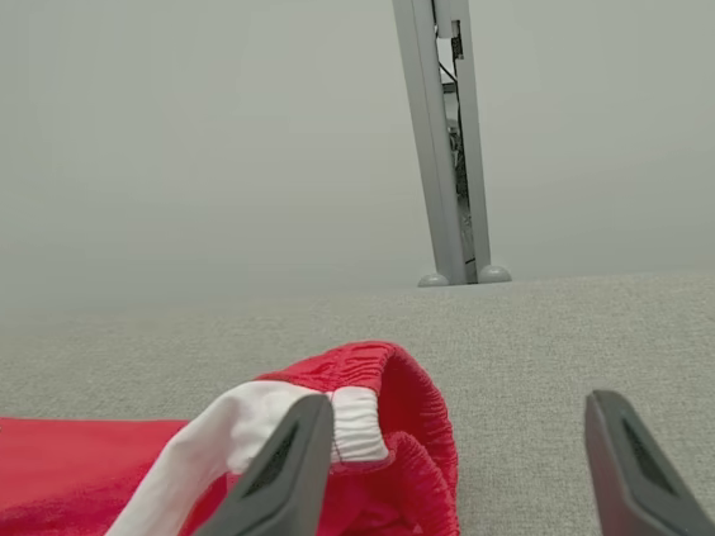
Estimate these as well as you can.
Input: I'd like the distance from the camera to the spot at pixel (625,498). Measure in cm.
Output: Around 8 cm.
Input: I'd like the distance from the camera to the spot at pixel (169,328). Measure in cm.
Output: Around 45 cm.
Input: I'd like the distance from the camera to the spot at pixel (380,255). Measure in cm.
Output: Around 75 cm.
Input: I'd like the distance from the camera to the spot at pixel (5,300). Measure in cm.
Output: Around 89 cm.
Input: I'd like the distance from the camera to the spot at pixel (477,247). Measure in cm.
Output: Around 73 cm.
Input: I'd like the distance from the camera to the spot at pixel (644,499). Measure in cm.
Output: Around 7 cm.
